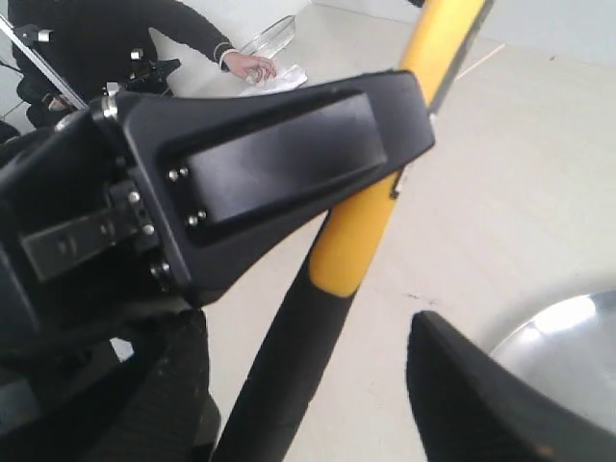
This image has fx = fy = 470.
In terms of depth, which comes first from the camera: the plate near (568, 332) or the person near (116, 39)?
the plate
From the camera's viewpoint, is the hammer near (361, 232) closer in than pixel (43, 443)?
nope
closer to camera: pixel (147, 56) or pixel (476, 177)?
pixel (476, 177)
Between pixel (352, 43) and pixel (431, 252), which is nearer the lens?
pixel (431, 252)
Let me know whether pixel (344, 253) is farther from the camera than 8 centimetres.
yep
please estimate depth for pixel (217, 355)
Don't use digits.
sixty-one centimetres
